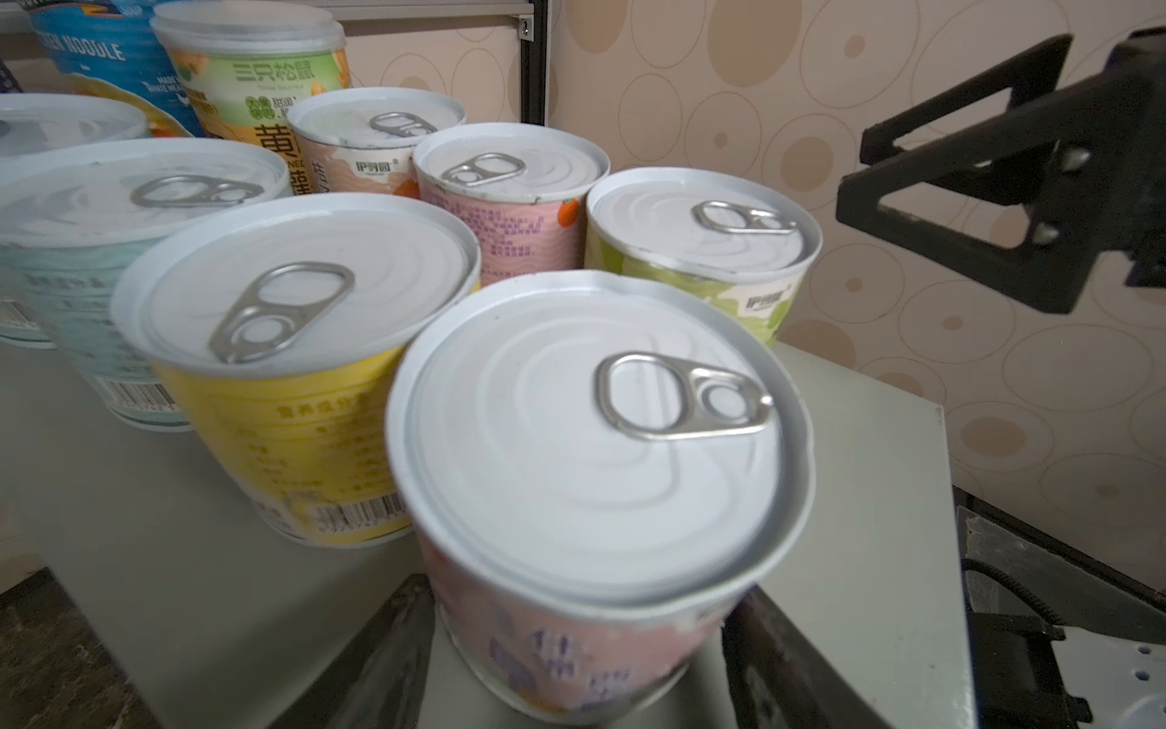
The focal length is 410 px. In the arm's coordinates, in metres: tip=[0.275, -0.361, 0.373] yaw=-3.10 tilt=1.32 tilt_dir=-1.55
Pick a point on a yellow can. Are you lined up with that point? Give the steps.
Yellow can: at (273, 310)
Spot straight below the gripper: (574, 600)
Error right in the picture ≈ -0.067 m
Error up in the picture ≈ 0.035 m
Picture right, in the arm's axes = (cos(yaw), sin(yaw)) = (cos(-3.10), sin(-3.10)) = (-0.999, -0.042)
Picture up, in the arm's axes = (-sin(yaw), cos(yaw)) = (0.042, -0.999)
Move = error right × picture right + error up × picture up = -0.067 × (-0.999, -0.042) + 0.035 × (0.042, -0.999) = (0.068, -0.032) m
Target = tip + move = (0.275, -0.361) + (0.068, -0.032) = (0.343, -0.393) m
Length of the move = √(0.068² + (-0.032)²) = 0.075 m
Lined up (within 0.02 m)? 0.075 ≥ 0.02, so no
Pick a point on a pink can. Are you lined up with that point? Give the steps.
Pink can: at (512, 178)
Spot straight below the gripper: (574, 600)
Error right in the picture ≈ -0.025 m
Error up in the picture ≈ 0.116 m
Picture right, in the arm's axes = (cos(yaw), sin(yaw)) = (cos(-3.10), sin(-3.10)) = (-0.999, -0.042)
Picture up, in the arm's axes = (-sin(yaw), cos(yaw)) = (0.042, -0.999)
Move = error right × picture right + error up × picture up = -0.025 × (-0.999, -0.042) + 0.116 × (0.042, -0.999) = (0.030, -0.115) m
Target = tip + move = (0.275, -0.361) + (0.030, -0.115) = (0.305, -0.476) m
Length of the move = √(0.030² + (-0.115)²) = 0.119 m
Lined up (within 0.02 m)? 0.119 ≥ 0.02, so no
